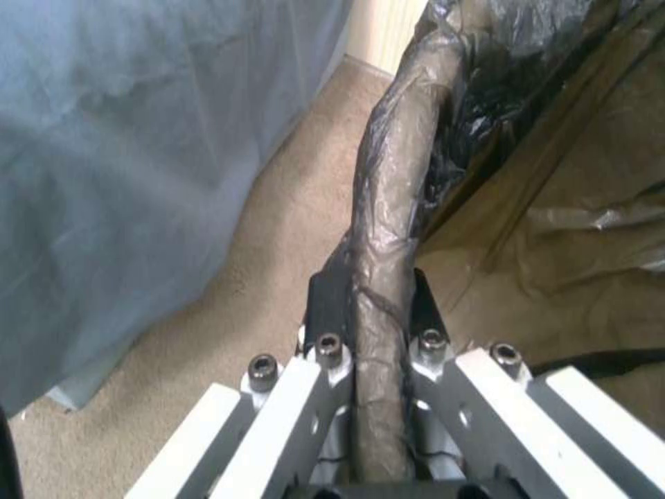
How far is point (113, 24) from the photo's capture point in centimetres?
20.2

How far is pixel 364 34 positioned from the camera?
2.484 feet

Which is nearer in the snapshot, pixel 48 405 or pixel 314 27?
pixel 48 405

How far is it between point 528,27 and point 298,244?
0.368m

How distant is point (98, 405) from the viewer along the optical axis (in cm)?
34.5

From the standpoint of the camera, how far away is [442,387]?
3.64 inches

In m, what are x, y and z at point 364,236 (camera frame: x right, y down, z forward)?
(0.012, -0.005, 0.112)

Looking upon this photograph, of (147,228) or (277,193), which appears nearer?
(147,228)

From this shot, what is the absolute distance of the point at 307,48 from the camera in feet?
1.406

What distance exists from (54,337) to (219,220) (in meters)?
0.144

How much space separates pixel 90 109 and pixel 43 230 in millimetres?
56

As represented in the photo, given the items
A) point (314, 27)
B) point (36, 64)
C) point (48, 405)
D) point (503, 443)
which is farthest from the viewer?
point (314, 27)

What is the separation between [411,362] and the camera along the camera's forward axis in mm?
98

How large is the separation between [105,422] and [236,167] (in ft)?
0.763

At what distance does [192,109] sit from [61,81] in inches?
3.50

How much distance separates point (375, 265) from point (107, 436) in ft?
1.144

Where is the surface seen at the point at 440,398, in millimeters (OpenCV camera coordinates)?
(31, 29, 93)

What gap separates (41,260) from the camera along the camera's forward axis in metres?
0.177

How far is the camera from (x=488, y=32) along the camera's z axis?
142mm

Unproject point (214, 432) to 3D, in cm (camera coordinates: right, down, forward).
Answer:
(-2.7, 3.1, 7.8)

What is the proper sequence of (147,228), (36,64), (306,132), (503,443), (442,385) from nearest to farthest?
(503,443) < (442,385) < (36,64) < (147,228) < (306,132)

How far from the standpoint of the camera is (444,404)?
92 millimetres

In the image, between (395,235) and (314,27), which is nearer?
(395,235)
